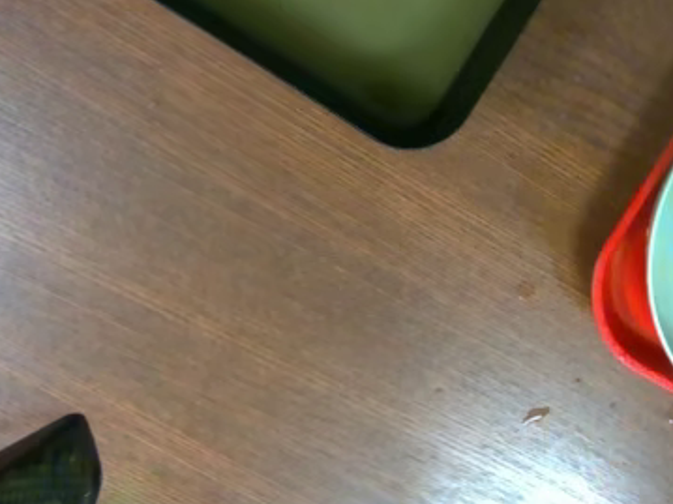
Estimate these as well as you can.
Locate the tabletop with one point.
(175, 304)

